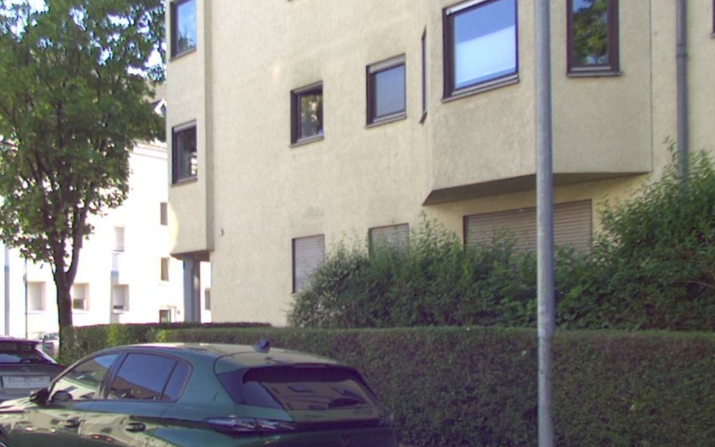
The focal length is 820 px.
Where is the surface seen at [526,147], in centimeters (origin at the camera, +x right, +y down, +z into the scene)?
(211, -91, 1083)

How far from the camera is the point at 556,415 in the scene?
31.2 feet

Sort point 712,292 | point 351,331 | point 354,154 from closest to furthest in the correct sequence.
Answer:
point 712,292
point 351,331
point 354,154

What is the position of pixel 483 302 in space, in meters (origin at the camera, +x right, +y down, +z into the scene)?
(1.46, 0.92, 9.81)

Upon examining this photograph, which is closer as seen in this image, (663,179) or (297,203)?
(663,179)

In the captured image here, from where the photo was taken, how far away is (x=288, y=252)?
50.1 ft

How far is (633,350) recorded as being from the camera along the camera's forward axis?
7.39 m

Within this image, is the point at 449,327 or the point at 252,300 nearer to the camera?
the point at 449,327

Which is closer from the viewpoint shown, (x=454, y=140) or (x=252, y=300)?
(x=454, y=140)

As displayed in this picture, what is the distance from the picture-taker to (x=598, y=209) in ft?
36.7

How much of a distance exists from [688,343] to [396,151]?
7.18 metres

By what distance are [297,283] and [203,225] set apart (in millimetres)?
2958

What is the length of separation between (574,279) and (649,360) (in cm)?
202

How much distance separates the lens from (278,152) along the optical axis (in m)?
15.7

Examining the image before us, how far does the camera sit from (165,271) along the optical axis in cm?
4537

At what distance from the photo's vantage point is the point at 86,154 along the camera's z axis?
17759mm

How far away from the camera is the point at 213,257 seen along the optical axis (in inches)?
773

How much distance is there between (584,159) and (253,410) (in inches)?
280

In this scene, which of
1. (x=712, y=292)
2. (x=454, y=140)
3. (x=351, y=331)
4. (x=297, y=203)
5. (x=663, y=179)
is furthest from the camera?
(x=297, y=203)

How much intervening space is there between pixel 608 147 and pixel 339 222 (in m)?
5.07

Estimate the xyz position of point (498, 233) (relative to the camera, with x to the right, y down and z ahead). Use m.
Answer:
(1.75, 0.14, 10.60)

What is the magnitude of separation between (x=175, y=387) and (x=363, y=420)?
1229 mm

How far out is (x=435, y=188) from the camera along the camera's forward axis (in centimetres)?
1176
